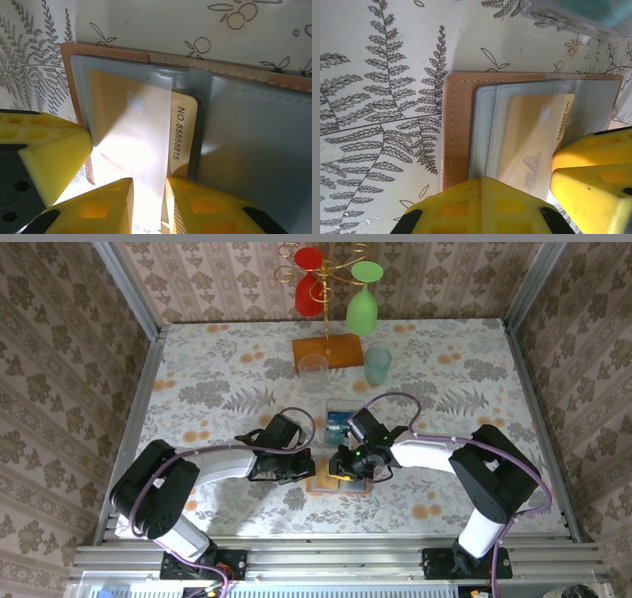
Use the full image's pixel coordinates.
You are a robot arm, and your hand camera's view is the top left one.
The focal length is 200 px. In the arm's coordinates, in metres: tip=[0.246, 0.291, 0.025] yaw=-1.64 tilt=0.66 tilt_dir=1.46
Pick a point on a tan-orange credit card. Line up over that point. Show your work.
Tan-orange credit card: pixel (180, 133)
Where the gripper would land: (159, 178)
Error right in the image ≈ 0.010 m
Error up in the image ≈ 0.029 m
Image right, in the arm's axes = (cos(yaw), sin(yaw)) = (cos(-1.64), sin(-1.64)) = (-0.069, -0.998)
Image up, in the arm's axes = (-sin(yaw), cos(yaw)) = (0.998, -0.069)
Move = error right × image right + error up × image up = 0.010 × (-0.069, -0.998) + 0.029 × (0.998, -0.069) = (0.028, -0.012) m
New position = tip + move = (0.246, 0.291) + (0.028, -0.012) = (0.274, 0.279) m
Distance to move = √(0.028² + (-0.012)²) = 0.030 m
Lined up already (within 0.02 m)? 0.030 ≥ 0.02, so no
